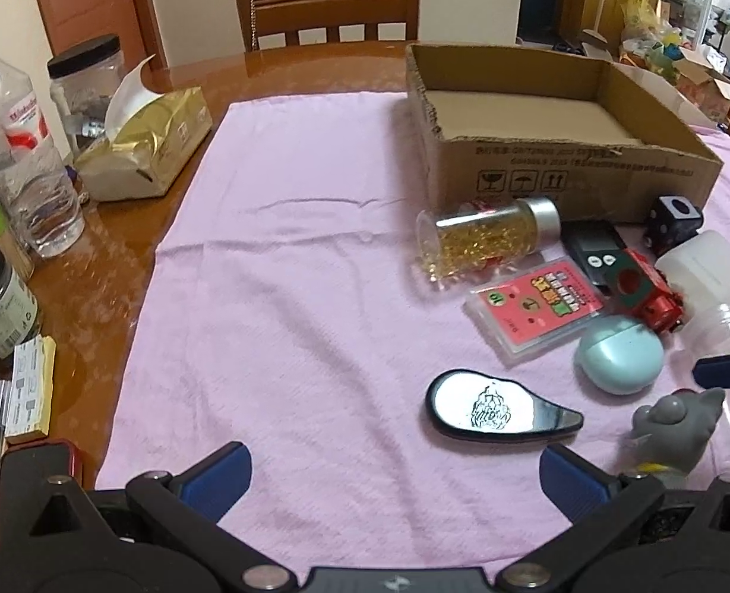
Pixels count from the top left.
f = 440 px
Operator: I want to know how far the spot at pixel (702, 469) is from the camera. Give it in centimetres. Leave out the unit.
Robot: 18.9
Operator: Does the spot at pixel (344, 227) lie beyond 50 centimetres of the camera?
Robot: no
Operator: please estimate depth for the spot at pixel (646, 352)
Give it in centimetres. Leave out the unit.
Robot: 22.4
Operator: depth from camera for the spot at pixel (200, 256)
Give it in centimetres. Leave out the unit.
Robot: 32.0
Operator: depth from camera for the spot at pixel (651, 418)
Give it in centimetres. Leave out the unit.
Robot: 17.6
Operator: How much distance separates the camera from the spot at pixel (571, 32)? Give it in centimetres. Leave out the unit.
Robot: 310.0
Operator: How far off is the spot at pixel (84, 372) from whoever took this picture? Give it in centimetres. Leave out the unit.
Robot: 26.1
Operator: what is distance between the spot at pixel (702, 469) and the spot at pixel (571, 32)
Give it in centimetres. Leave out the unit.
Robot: 413.3
